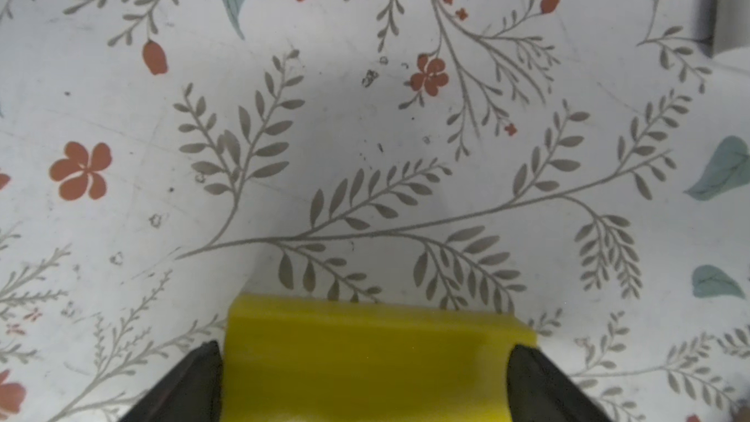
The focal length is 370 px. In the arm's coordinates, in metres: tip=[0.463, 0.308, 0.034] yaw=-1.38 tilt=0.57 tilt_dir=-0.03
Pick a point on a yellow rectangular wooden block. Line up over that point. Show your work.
Yellow rectangular wooden block: at (329, 366)
Where the gripper would land: (368, 355)
Error right in the image: about -0.011 m
Error up in the image: about -0.002 m
Image right, in the arm's axes = (cos(yaw), sin(yaw)) = (cos(-1.38), sin(-1.38)) = (0.190, -0.982)
Image up, in the arm's axes = (-sin(yaw), cos(yaw)) = (0.982, 0.190)
Move = error right * image right + error up * image up = -0.011 * (0.190, -0.982) + (-0.002) * (0.982, 0.190) = (-0.004, 0.010) m
New position = tip + move = (0.463, 0.308) + (-0.004, 0.010) = (0.459, 0.318) m
Distance to move = sqrt((-0.004)^2 + 0.010^2) = 0.011 m
Already lined up (within 0.02 m)? 0.011 < 0.02, so yes
